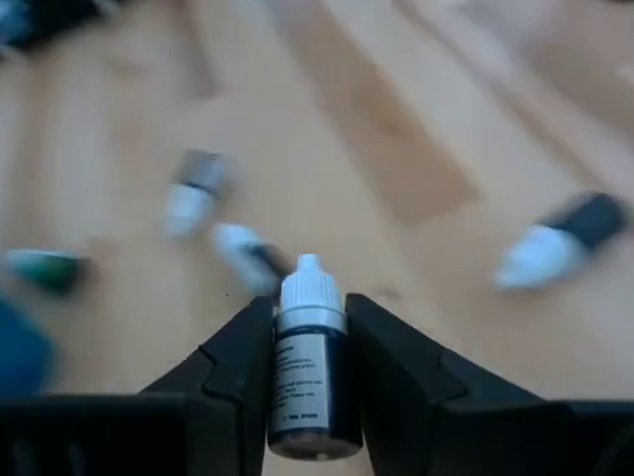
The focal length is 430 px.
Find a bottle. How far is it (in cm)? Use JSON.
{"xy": [313, 421], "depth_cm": 7.6}
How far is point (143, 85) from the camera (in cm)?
31.5
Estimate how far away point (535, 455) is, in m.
0.04
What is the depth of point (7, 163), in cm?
30.8
